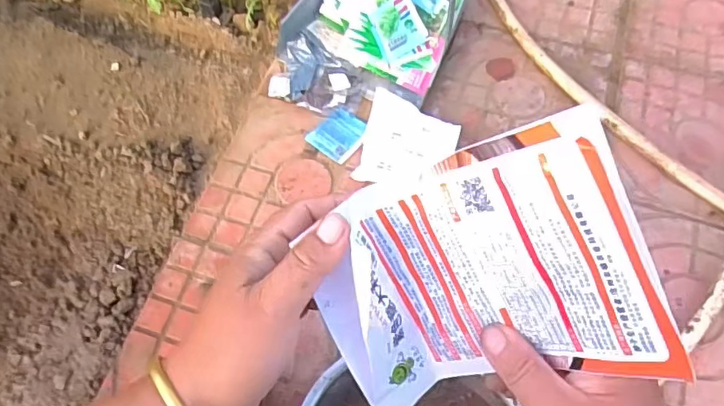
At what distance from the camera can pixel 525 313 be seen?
0.963 feet

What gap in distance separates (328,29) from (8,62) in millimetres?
620

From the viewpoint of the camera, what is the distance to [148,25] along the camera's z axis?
113.9cm

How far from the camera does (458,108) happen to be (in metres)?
0.98

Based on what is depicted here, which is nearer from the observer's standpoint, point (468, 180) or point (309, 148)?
point (468, 180)

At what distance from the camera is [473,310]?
30.8cm

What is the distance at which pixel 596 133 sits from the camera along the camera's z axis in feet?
0.74

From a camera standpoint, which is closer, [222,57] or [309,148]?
[309,148]

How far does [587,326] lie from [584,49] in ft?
2.88

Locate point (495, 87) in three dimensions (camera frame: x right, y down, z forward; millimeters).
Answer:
(242, -210, 994)

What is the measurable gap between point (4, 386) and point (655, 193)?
100.1cm

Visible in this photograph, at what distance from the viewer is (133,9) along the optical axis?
114.7 cm

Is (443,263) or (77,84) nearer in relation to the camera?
(443,263)

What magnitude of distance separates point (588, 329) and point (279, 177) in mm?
699

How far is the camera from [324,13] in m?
1.02

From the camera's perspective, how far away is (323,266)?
0.27m

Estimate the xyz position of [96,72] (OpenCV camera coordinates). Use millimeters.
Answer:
(-497, -244, 1030)

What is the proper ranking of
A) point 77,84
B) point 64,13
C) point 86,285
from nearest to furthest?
point 86,285
point 77,84
point 64,13

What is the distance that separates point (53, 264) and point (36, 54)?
0.44 m

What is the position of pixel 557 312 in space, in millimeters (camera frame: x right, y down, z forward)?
(99, 55, 277)

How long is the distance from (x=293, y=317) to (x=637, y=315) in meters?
0.16

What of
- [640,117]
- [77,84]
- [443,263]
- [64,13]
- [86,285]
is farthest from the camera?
[64,13]

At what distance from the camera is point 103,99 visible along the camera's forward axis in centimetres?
100.3
